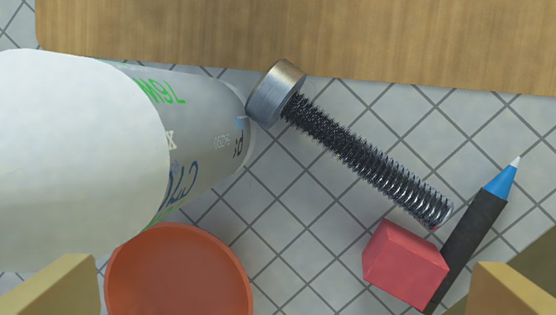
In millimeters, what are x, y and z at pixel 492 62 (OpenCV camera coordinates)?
(117, -51, 215)

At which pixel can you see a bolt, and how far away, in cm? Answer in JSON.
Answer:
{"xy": [354, 151], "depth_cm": 21.1}

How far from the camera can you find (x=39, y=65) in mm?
102

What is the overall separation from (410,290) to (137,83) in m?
0.166

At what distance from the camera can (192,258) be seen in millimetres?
261

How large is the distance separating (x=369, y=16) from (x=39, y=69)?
175mm

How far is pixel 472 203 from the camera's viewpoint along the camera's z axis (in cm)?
22.0

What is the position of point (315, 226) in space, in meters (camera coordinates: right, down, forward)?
(0.024, 0.043, 0.247)

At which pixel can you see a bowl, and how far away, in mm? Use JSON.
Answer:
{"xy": [176, 274], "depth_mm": 265}

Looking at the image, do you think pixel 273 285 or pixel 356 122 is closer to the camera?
pixel 356 122

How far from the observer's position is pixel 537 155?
21.8cm

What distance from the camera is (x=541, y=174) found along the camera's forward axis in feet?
0.719

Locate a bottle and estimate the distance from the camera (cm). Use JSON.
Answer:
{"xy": [105, 151], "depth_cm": 10.1}

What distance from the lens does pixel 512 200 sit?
0.734 ft

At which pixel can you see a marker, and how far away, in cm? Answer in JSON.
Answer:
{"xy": [473, 229], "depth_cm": 21.6}

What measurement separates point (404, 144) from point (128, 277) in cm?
19.6

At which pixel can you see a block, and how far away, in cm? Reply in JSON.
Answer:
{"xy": [403, 264], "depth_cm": 20.3}

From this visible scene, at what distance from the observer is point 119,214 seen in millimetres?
108

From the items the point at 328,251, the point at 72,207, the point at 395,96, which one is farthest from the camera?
the point at 328,251

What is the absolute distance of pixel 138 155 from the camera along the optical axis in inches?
4.31

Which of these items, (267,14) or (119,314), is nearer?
(267,14)

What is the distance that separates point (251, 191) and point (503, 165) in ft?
0.484
